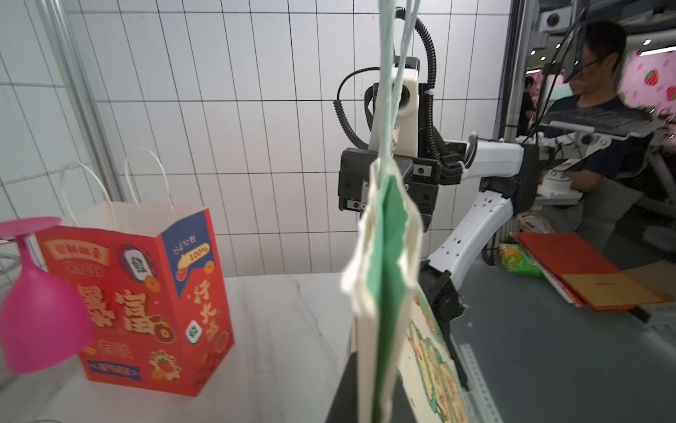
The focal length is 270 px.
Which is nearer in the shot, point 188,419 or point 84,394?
point 188,419

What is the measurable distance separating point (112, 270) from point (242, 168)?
36.2cm

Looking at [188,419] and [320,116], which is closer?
[188,419]

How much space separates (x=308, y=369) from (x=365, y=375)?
482 millimetres

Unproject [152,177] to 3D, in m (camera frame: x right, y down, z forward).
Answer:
(-0.465, -0.082, 0.727)

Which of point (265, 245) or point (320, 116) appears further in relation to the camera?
point (265, 245)

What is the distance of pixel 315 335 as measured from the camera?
21.59 inches

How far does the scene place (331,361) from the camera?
49.3 cm

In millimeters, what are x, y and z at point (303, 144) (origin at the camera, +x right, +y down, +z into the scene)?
(-82, -158, 686)

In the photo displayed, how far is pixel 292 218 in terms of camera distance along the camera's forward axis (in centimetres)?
75.7

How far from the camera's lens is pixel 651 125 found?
50.8 centimetres

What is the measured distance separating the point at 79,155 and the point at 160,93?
22.0cm

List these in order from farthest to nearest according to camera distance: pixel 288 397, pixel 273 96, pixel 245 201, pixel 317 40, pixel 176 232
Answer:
pixel 245 201 → pixel 273 96 → pixel 317 40 → pixel 288 397 → pixel 176 232

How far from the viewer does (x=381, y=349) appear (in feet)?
0.204

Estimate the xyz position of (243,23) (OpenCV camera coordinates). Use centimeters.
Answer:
(-20.2, -38.0, 60.1)

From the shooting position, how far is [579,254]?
0.664 metres

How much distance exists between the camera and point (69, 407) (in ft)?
1.507

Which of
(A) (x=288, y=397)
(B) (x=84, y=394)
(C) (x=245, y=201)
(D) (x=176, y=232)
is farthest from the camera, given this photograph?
(C) (x=245, y=201)

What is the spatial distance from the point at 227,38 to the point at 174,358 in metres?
0.593

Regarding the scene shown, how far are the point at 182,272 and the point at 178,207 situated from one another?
11.4cm

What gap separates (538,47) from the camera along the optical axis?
57.2 cm

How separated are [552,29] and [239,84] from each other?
2.300 ft

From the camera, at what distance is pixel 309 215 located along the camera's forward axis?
0.752 m
